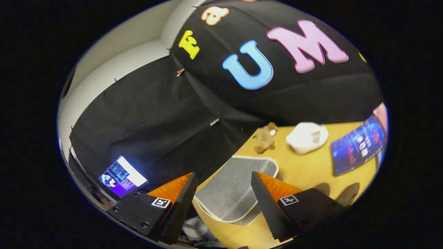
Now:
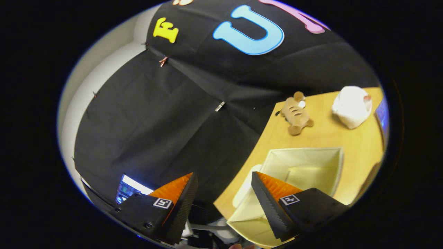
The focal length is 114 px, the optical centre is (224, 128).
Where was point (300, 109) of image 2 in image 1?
[269, 135]
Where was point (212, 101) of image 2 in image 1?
[209, 116]
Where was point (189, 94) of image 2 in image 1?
[193, 106]
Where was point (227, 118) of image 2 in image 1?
[218, 132]
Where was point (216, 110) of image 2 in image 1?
[210, 124]
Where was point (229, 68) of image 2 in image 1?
[228, 94]
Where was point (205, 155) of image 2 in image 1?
[191, 157]
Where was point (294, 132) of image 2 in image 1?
[257, 150]
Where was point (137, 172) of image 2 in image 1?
[132, 157]
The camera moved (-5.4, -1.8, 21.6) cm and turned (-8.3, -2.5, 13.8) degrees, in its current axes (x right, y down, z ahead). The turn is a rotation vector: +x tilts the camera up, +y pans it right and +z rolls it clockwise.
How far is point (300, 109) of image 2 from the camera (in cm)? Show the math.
Same point in image 1: (269, 135)
Lens distortion: too large to triangulate
Depth by eye ≈ 42.8 cm
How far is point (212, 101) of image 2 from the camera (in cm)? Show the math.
Same point in image 1: (209, 116)
Lens distortion: too large to triangulate
Depth by eye ≈ 91.3 cm
